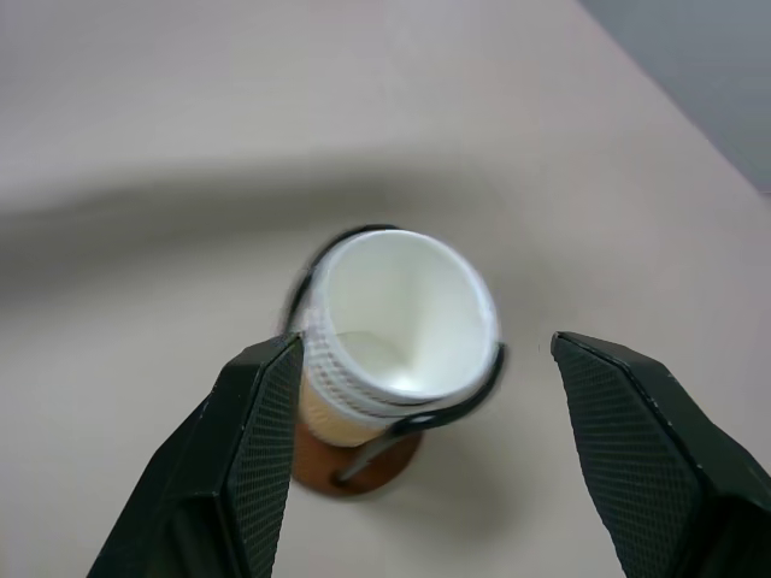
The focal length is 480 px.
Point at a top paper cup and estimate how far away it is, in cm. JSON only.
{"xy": [394, 273], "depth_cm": 22.6}
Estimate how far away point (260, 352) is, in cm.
8.8
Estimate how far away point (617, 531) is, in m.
0.078
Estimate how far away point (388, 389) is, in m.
0.186
